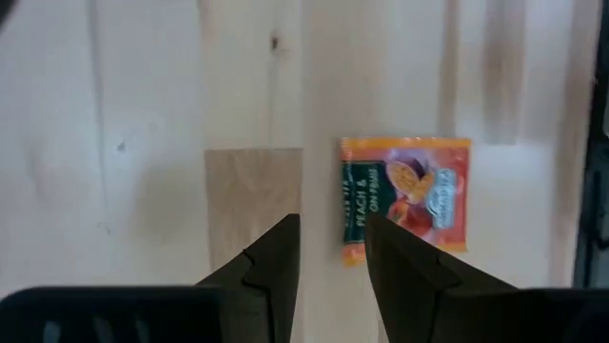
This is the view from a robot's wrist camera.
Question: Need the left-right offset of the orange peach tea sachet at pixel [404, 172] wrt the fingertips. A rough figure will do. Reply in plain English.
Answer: Just about 4 cm right.

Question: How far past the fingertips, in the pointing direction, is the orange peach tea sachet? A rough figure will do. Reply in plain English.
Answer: 6 cm or so.

